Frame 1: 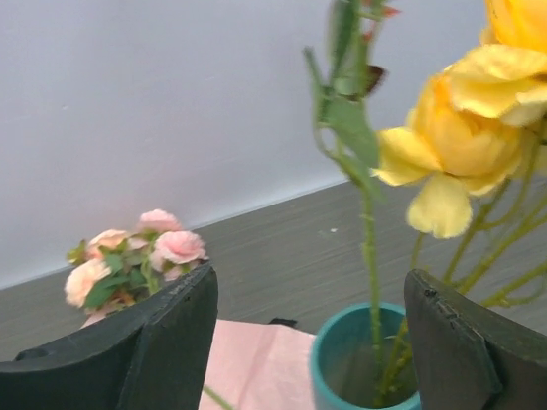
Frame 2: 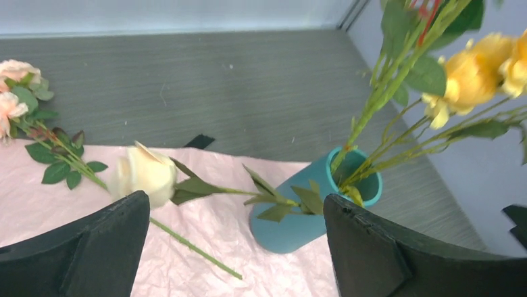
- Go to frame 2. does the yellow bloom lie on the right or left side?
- Right.
